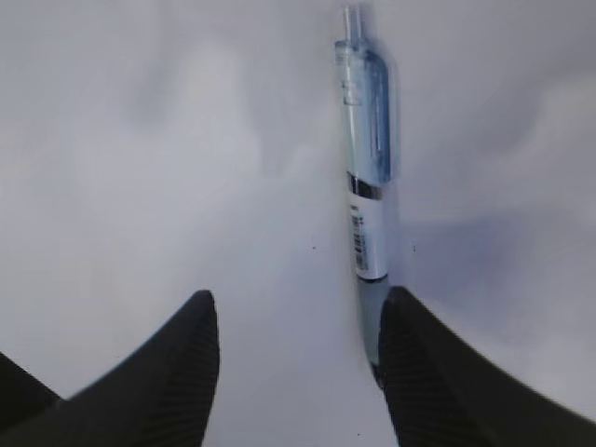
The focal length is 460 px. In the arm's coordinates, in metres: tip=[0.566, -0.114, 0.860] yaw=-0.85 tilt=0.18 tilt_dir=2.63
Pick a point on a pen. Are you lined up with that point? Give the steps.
Pen: pixel (368, 199)
Where the gripper would land: (317, 207)
Gap right in the picture ≈ 0.019 m
Gap up in the picture ≈ 0.009 m
Picture right, in the arm's axes = (cos(yaw), sin(yaw)) = (cos(-0.85), sin(-0.85)) = (0.660, -0.751)
Picture up, in the arm's axes = (-sin(yaw), cos(yaw)) = (0.751, 0.660)
Move = gap right × picture right + gap up × picture up = 0.019 × (0.660, -0.751) + 0.009 × (0.751, 0.660) = (0.019, -0.008) m
New position = tip + move = (0.566, -0.114) + (0.019, -0.008) = (0.585, -0.122) m
Distance to move = √(0.019² + (-0.008)²) = 0.021 m
Lined up (within 0.02 m)? 0.021 ≥ 0.02, so no
